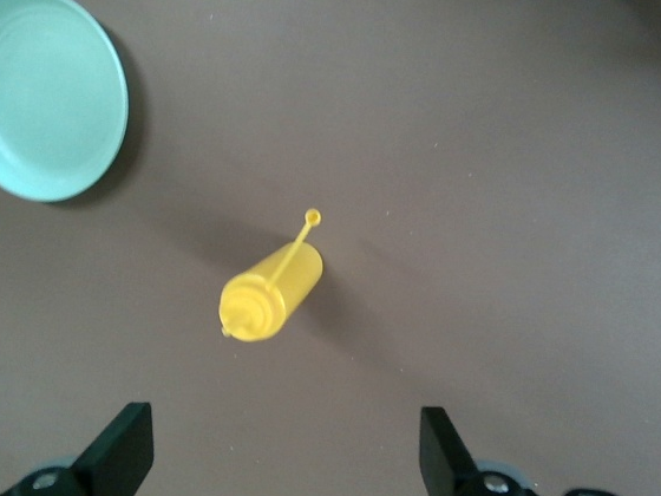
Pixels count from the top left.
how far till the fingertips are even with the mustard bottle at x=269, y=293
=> 14.4 cm.
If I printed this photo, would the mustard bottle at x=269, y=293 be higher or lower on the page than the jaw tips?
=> Higher.
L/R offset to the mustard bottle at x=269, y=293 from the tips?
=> Left: 2.2 cm.
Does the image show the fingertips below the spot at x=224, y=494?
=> No.
